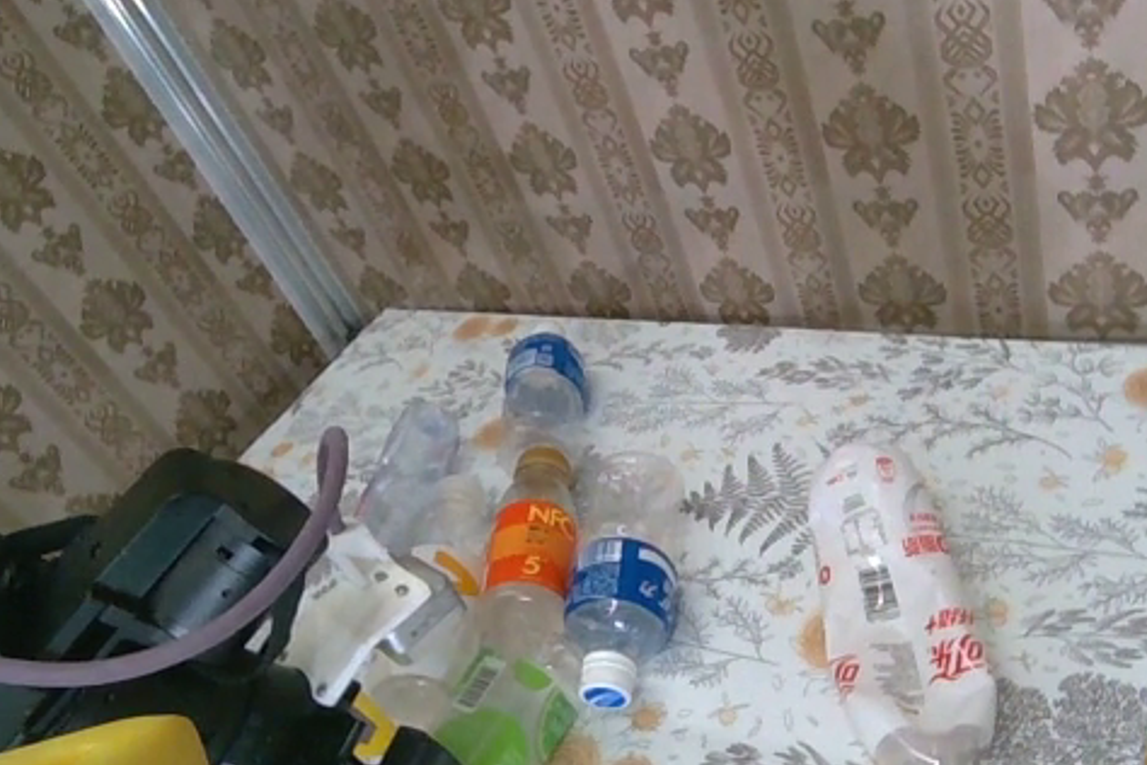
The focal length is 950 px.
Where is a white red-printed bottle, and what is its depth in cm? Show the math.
Location: (903, 628)
Opposite edges: (832, 678), (979, 629)
Size in pixels = sqrt((979 - 832)^2 + (678 - 629)^2) = 155 px
Actual size: about 8.0 cm
Depth = focal length * actual size / size in pixels = 950 * 8.0 / 155 = 49.0 cm
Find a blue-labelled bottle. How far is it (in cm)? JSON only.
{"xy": [618, 596], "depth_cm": 54.4}
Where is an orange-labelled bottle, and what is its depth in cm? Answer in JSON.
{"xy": [533, 545], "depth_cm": 59.7}
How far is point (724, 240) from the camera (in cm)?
76.6
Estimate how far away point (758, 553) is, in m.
0.609
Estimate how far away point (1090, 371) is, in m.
0.634
